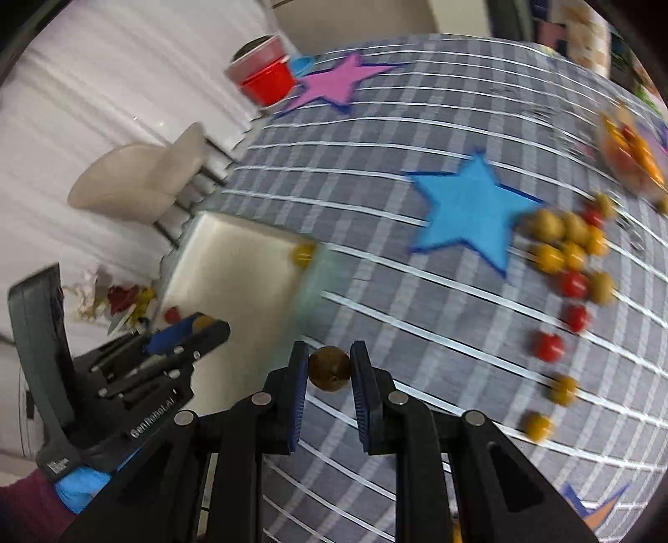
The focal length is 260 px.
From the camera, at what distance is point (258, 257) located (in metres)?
0.276

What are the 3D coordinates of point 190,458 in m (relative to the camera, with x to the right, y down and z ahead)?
(-0.037, 0.047, 0.050)

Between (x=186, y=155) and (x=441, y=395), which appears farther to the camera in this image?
(x=186, y=155)

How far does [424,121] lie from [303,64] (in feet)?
5.729

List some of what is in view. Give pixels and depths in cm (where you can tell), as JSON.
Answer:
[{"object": "blue star", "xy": [468, 209], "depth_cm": 19.1}, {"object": "dark brown round fruit", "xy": [329, 369], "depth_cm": 12.5}, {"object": "tray", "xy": [234, 259], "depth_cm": 29.3}, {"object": "beige chair", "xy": [142, 180]}, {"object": "red bucket", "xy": [263, 79], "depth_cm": 113.0}, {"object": "checked cloth", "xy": [397, 125], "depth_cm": 25.0}]

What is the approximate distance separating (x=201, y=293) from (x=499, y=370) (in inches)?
12.99

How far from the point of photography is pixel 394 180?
0.231m

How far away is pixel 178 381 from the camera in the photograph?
11.6 centimetres

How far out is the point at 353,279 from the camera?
0.221m

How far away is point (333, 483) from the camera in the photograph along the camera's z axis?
0.172 m

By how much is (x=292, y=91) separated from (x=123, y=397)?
1.694 feet

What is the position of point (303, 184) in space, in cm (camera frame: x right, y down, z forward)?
(-2.8, -11.8, 28.4)

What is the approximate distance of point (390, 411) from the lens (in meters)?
0.073

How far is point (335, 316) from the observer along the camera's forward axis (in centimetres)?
21.9

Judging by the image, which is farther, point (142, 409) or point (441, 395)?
point (441, 395)

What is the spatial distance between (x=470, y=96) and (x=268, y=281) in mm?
333

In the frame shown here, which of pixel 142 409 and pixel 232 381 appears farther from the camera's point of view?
pixel 232 381

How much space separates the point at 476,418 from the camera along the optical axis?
61 millimetres
